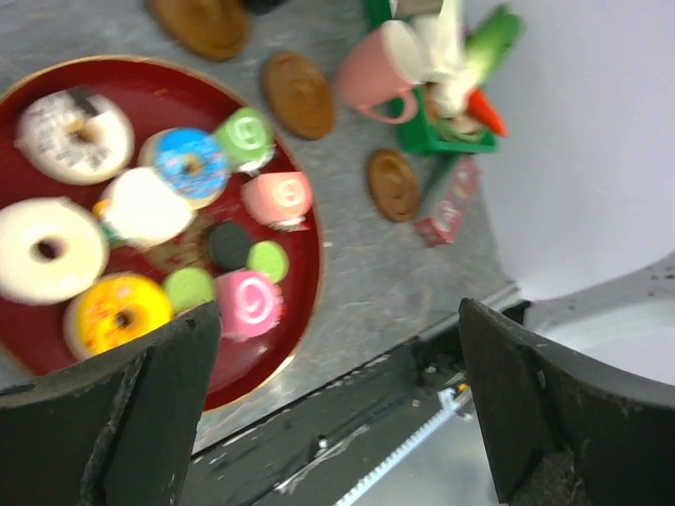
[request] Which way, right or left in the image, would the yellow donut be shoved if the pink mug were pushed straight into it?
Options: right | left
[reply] left
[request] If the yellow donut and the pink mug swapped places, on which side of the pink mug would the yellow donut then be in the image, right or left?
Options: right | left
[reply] right
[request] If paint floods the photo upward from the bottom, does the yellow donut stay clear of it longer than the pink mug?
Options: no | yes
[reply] no
